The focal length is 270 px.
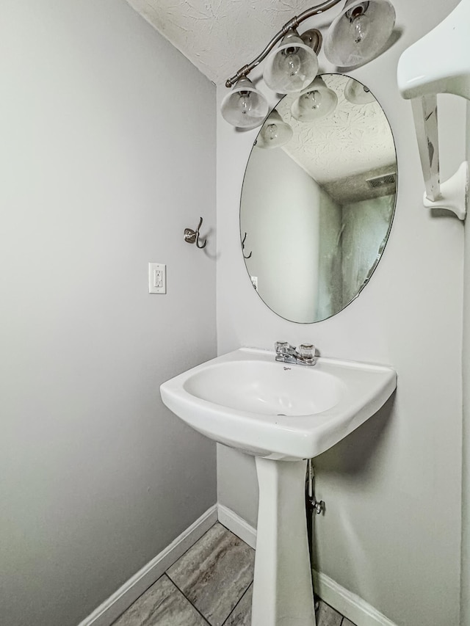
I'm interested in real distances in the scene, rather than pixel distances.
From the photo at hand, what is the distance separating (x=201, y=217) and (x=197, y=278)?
258 millimetres

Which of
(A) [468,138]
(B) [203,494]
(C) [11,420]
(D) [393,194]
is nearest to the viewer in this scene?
(A) [468,138]

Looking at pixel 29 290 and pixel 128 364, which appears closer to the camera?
pixel 29 290

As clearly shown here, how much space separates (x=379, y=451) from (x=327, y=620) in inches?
23.4

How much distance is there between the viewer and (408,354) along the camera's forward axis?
0.79 m

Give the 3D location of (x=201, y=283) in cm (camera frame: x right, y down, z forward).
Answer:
(-15, -13, 120)

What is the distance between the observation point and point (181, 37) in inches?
40.0

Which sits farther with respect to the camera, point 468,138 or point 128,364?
point 128,364

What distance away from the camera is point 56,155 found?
75 cm

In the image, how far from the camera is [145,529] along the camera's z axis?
994mm

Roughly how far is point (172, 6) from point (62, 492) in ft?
5.06

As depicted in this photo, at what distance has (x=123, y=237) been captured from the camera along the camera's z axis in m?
0.91

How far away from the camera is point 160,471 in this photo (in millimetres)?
1046

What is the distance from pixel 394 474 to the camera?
81 cm

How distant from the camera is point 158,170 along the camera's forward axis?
1.01 metres

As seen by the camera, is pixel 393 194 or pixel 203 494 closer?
pixel 393 194

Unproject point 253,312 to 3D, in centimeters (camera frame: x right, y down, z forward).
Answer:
(8, 0, 114)

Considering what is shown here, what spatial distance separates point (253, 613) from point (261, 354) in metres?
0.74

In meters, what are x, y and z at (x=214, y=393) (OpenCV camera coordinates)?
(-0.07, 0.26, 0.90)

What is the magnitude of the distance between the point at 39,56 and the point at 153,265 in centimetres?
61

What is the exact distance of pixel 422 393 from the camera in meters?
0.77

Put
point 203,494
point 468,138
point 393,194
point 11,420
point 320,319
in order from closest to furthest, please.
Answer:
point 468,138 < point 11,420 < point 393,194 < point 320,319 < point 203,494

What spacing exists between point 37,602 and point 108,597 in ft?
0.81
